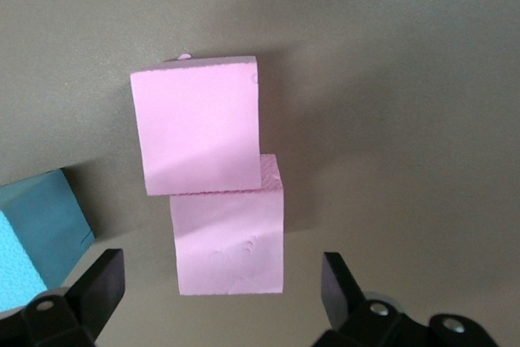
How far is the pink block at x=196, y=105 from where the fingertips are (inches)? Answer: Roughly 3.2 inches
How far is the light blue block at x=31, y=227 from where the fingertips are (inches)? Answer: Roughly 4.6 inches
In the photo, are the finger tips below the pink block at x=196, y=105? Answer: Yes
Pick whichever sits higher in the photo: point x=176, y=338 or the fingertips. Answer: The fingertips
